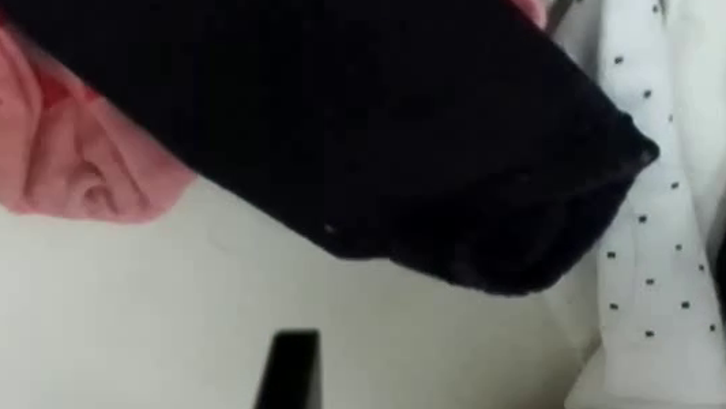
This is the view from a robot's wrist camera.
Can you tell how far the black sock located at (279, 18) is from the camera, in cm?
roughly 21.1 cm

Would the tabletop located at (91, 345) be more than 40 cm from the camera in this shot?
no

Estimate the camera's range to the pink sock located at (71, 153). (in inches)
roughly 9.3 in

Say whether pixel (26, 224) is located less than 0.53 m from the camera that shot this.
yes

